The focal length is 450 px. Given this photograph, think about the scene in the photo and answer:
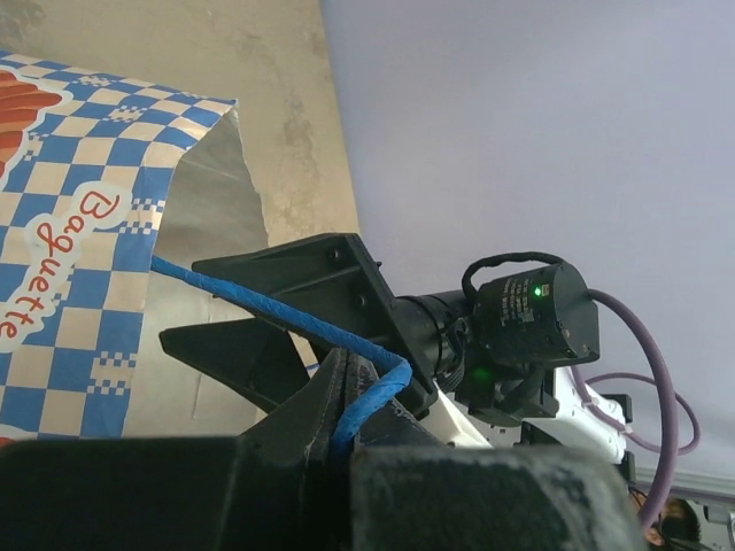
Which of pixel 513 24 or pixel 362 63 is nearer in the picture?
pixel 513 24

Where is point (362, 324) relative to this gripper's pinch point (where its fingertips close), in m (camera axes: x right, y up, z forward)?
(0.003, 0.003, 0.073)

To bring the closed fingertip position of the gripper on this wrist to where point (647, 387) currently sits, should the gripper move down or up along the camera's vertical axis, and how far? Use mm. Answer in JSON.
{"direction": "down", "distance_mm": 168}

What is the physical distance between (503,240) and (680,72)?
0.360m

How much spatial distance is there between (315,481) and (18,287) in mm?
126

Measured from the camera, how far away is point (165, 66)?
1.685ft

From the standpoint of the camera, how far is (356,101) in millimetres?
874

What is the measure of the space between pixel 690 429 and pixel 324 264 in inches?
32.93

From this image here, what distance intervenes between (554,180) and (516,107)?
141 millimetres

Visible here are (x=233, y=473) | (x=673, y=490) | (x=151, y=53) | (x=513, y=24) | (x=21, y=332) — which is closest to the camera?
(x=233, y=473)

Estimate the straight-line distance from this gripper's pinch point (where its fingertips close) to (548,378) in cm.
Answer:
26.4

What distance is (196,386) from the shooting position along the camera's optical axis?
0.518m

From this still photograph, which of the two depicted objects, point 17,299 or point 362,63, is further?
point 362,63

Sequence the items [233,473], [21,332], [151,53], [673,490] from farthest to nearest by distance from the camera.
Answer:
[673,490]
[151,53]
[21,332]
[233,473]

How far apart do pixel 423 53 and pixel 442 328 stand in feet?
2.246

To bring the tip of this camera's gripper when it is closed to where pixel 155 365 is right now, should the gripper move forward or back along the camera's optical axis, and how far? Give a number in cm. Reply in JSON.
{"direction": "forward", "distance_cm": 32.5}

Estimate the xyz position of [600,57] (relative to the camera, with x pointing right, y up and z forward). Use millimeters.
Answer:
(350, 343, 683)

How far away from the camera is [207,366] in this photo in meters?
0.238

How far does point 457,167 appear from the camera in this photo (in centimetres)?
82.8

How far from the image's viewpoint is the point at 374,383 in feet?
0.348

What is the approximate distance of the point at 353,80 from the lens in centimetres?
86.6

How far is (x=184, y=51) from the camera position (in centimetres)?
53.8

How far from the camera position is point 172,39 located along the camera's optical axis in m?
0.523

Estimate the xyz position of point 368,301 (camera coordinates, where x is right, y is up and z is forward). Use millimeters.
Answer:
(-3, -11, 224)

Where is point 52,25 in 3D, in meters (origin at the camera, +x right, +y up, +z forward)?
(-0.296, 0.234, 0.408)

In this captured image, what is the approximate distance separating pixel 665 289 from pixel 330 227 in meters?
0.578

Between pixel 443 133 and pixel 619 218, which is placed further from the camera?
pixel 443 133
